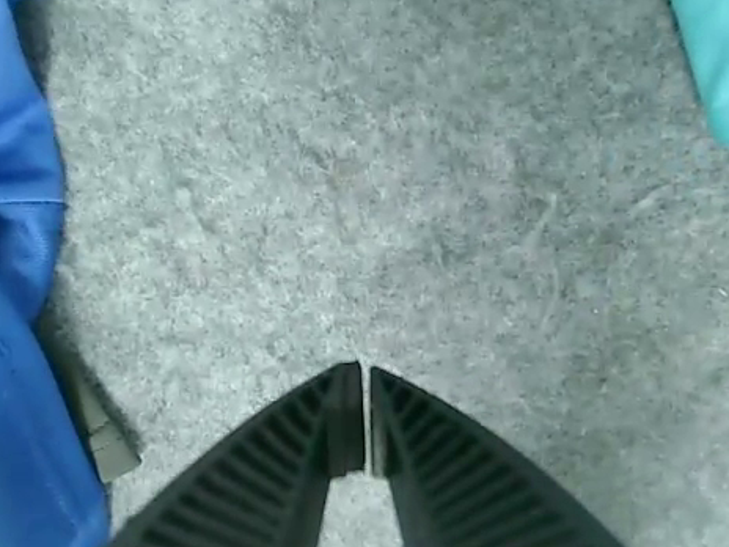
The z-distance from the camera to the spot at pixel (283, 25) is 21 cm.
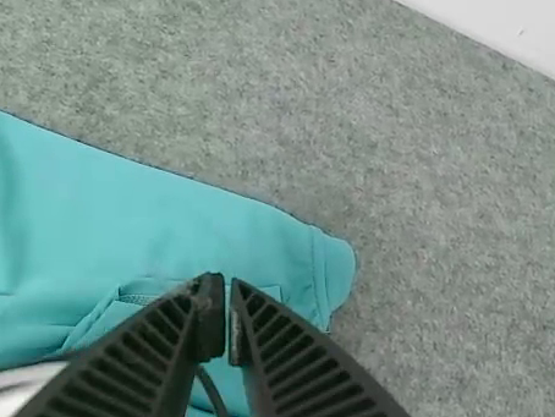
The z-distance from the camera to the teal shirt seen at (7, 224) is 31 cm.
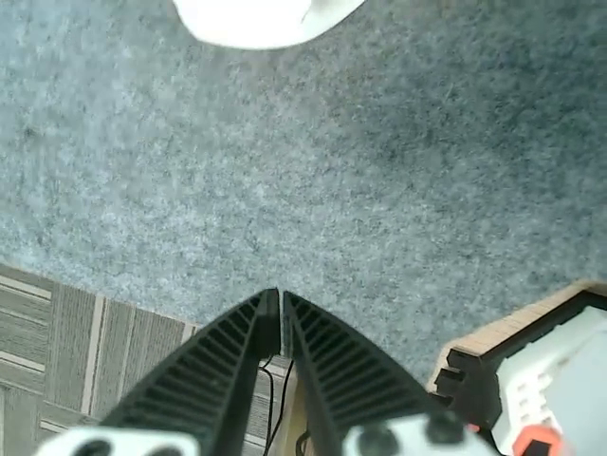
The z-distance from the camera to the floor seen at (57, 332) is 117 cm.
